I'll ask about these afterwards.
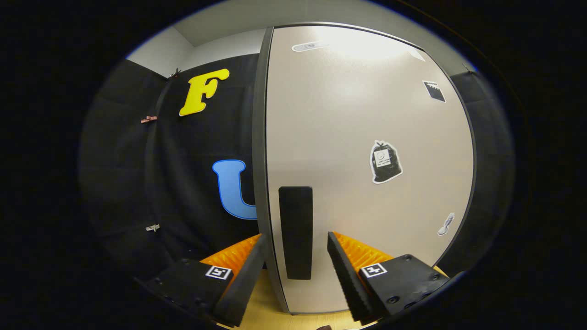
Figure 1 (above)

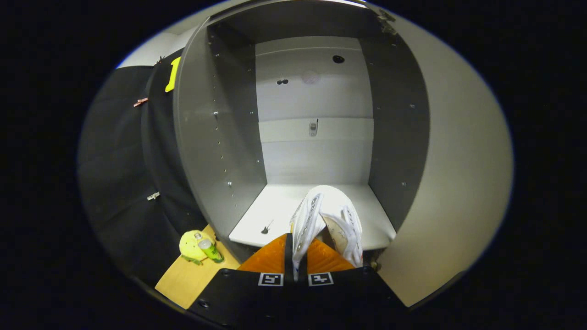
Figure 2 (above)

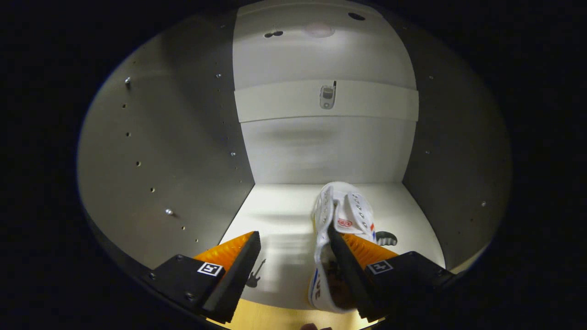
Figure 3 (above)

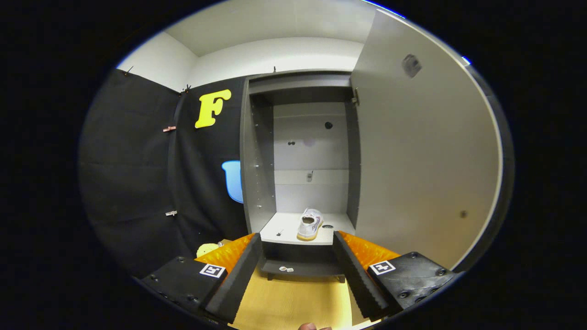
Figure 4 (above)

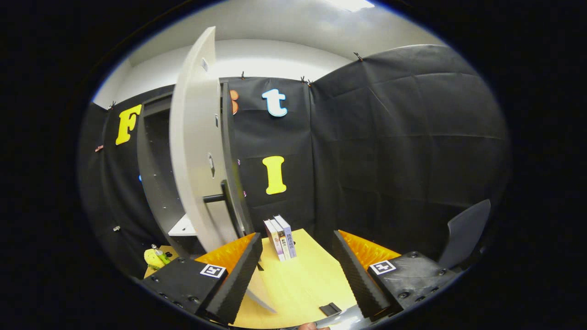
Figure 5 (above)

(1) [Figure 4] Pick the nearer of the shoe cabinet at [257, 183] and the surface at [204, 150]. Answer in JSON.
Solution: {"result": "shoe cabinet at [257, 183]"}
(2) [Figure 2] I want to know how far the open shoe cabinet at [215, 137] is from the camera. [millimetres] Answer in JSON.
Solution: {"result_mm": 239}
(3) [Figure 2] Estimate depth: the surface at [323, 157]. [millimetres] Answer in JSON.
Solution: {"result_mm": 453}
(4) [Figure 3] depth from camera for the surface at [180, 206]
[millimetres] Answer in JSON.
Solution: {"result_mm": 122}
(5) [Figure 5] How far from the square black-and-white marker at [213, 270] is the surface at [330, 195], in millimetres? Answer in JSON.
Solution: {"result_mm": 1017}
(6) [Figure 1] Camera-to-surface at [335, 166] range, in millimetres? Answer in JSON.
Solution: {"result_mm": 148}
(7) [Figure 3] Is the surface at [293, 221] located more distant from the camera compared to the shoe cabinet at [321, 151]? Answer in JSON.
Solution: {"result": false}
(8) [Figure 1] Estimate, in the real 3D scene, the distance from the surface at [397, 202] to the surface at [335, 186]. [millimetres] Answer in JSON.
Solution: {"result_mm": 86}
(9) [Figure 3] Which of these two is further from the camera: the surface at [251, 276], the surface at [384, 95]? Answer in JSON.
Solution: {"result": "surface at [384, 95]"}
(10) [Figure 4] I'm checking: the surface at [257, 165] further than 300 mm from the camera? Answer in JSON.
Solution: {"result": true}
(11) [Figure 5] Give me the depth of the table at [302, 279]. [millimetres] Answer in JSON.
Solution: {"result_mm": 474}
